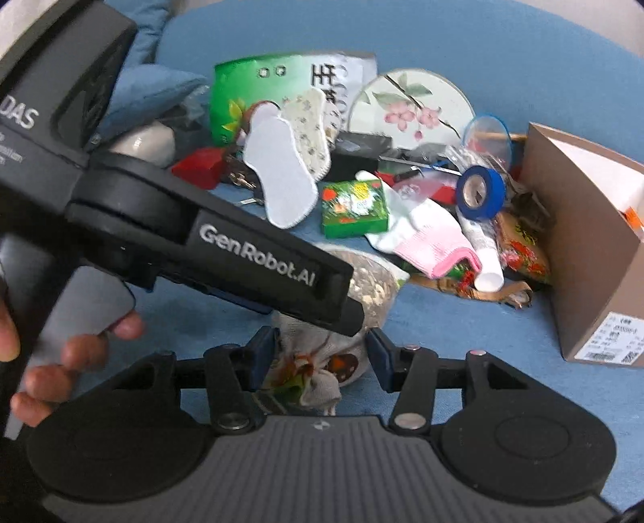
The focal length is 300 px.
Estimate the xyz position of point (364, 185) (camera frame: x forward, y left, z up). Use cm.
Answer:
(29.8, -4.0, 8.1)

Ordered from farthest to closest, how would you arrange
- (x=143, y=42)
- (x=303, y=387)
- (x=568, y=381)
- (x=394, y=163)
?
1. (x=143, y=42)
2. (x=394, y=163)
3. (x=568, y=381)
4. (x=303, y=387)

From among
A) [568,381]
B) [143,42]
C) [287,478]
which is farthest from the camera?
[143,42]

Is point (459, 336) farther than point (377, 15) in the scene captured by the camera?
No

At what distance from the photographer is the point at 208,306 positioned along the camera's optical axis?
8.58 inches

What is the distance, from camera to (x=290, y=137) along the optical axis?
1.061 ft

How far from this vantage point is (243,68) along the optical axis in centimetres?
41.5

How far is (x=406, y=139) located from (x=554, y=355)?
35.8 cm

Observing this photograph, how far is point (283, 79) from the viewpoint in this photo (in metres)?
0.41

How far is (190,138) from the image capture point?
0.46 meters

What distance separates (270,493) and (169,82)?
0.43 meters

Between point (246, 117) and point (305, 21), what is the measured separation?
0.20 metres

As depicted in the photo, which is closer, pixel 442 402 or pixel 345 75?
pixel 442 402

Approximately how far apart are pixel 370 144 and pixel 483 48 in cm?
24.7

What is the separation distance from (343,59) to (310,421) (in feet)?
1.55

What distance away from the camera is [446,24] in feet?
1.04

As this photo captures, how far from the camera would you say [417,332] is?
20.5 centimetres

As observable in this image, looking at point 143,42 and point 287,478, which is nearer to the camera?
point 287,478

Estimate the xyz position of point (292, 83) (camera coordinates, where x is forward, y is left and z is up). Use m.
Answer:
(0.414, 0.053, 0.289)

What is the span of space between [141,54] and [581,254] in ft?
2.74

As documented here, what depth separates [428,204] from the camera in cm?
27.9

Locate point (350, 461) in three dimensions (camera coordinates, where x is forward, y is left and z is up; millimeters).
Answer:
(46, -4, -35)

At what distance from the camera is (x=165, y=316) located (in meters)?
0.21
